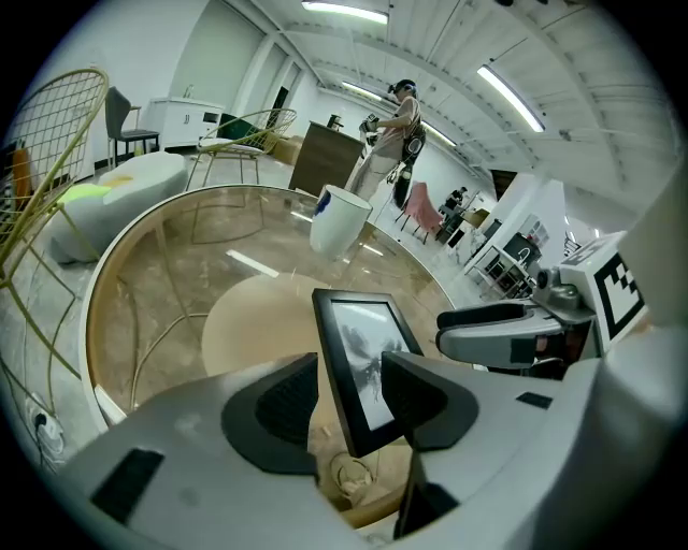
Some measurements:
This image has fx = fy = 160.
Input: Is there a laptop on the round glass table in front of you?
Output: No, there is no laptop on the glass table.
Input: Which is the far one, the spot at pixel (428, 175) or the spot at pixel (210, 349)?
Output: The spot at pixel (428, 175).
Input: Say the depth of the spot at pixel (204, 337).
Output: 0.27m.
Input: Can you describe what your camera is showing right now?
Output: My gripper is at a dark-framed picture over a round glass table with a white cup on it, in a bright room with chairs, cabinets and a person wearing a cap standing in the background.
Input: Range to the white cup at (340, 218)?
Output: 0.20m.
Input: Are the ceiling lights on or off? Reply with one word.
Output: On
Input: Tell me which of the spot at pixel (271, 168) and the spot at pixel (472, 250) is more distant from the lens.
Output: The spot at pixel (472, 250).
